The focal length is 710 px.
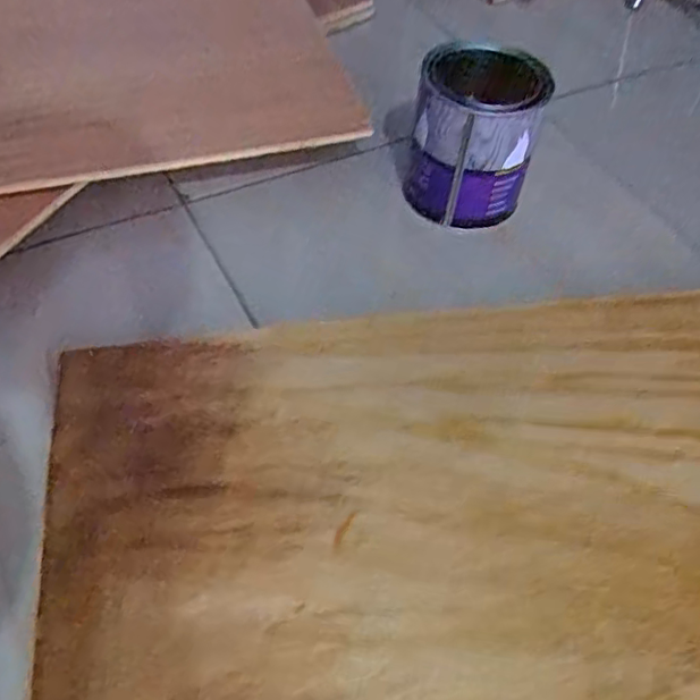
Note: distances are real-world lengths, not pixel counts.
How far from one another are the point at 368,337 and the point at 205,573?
20.7 cm

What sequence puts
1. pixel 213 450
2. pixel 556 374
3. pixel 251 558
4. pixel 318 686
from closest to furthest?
pixel 318 686, pixel 251 558, pixel 213 450, pixel 556 374

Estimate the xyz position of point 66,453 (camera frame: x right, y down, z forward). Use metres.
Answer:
(-0.188, 0.069, 0.470)

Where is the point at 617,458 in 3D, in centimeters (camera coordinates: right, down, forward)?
(18.5, 7.5, 48.8)

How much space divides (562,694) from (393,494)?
148 millimetres

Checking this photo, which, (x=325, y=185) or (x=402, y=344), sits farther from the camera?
(x=325, y=185)

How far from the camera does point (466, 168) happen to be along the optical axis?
58.0 cm

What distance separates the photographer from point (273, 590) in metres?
0.42

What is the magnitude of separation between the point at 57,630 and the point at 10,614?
0.03 metres

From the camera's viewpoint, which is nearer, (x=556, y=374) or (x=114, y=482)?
(x=114, y=482)

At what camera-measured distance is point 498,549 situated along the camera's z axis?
43.8cm

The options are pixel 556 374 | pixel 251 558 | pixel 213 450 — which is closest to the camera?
pixel 251 558

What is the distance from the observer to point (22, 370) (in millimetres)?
516

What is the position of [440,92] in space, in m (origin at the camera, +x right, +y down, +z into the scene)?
(0.071, -0.200, 0.549)

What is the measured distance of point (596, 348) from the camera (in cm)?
54.3

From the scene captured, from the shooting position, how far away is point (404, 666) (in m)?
0.40

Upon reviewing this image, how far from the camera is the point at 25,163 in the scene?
0.57m

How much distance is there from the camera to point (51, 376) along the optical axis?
51.2 cm

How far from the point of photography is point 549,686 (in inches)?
15.48

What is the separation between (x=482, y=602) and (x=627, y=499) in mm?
129

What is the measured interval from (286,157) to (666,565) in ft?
1.42

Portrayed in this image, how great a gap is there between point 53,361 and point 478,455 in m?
0.31

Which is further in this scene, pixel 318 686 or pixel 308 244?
pixel 308 244
